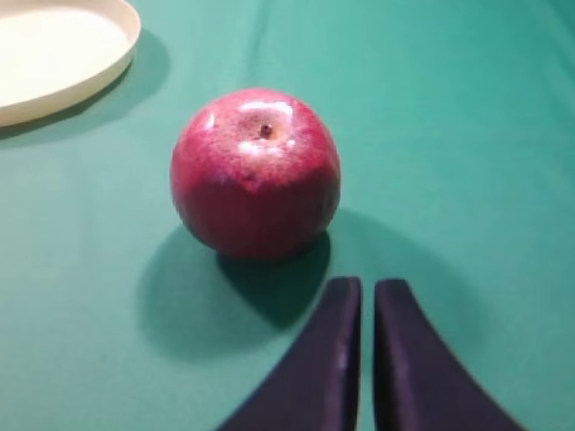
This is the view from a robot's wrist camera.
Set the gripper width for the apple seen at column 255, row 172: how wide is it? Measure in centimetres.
7.6cm

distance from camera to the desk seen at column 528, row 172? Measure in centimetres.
37.3cm

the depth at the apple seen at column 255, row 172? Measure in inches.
10.4in

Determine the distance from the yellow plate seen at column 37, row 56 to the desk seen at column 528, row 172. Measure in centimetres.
35.2cm

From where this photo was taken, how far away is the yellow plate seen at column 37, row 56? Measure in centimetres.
45.1cm

